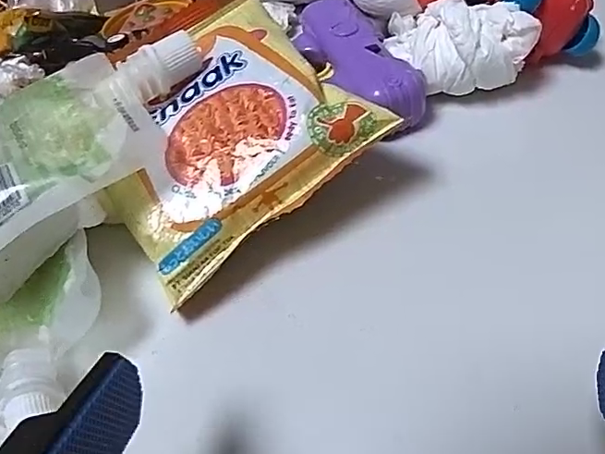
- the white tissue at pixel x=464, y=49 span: 5.8 centimetres
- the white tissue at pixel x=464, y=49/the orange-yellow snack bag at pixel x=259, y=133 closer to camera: The orange-yellow snack bag
